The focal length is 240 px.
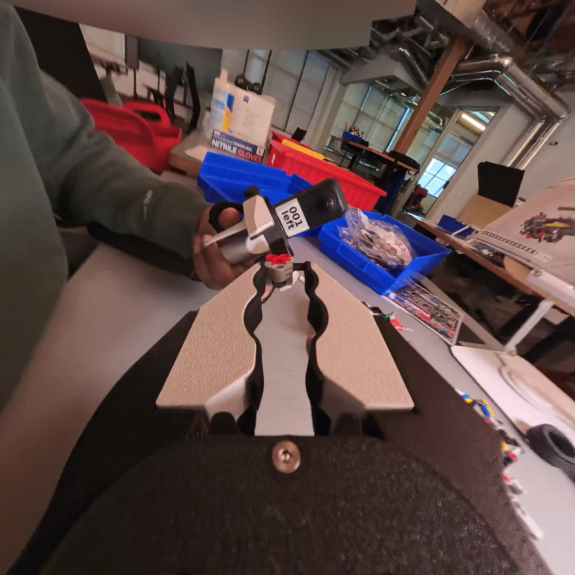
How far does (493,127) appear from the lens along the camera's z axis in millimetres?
4024

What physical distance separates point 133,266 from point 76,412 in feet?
0.61

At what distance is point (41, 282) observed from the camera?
0.20 m

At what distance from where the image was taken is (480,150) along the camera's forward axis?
419.4cm

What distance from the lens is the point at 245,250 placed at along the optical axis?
0.22 m

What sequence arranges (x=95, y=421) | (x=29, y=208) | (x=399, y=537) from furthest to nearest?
(x=29, y=208), (x=95, y=421), (x=399, y=537)

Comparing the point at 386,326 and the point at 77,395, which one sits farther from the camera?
the point at 77,395

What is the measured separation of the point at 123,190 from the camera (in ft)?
1.00

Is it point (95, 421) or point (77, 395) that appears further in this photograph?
point (77, 395)

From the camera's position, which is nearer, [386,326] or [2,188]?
[386,326]

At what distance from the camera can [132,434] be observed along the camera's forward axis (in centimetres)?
5.6

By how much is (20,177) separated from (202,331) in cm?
23.9

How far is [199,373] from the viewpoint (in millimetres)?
71

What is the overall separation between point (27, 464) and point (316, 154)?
147.3cm

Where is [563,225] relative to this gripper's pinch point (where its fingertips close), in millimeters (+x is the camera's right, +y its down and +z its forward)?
(439, -83, 231)

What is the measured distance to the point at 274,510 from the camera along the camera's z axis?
0.139 feet

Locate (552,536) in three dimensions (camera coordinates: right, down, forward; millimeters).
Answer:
(239, 225, 218)

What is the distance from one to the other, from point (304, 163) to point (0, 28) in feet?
2.20

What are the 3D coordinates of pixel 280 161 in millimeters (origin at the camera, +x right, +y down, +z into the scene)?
(-22, -401, 771)

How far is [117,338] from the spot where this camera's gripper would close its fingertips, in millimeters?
181

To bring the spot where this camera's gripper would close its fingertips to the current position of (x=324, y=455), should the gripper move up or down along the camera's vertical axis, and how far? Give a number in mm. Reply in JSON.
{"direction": "down", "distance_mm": 49}

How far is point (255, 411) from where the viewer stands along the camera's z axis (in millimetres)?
212

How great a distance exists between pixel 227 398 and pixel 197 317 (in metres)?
0.04

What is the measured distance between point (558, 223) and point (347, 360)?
543 millimetres

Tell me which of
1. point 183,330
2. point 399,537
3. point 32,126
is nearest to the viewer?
point 399,537

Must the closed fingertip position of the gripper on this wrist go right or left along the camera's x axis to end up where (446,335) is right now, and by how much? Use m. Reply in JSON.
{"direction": "right", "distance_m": 0.303}

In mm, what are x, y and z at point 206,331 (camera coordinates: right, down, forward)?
(-28, 16, 85)
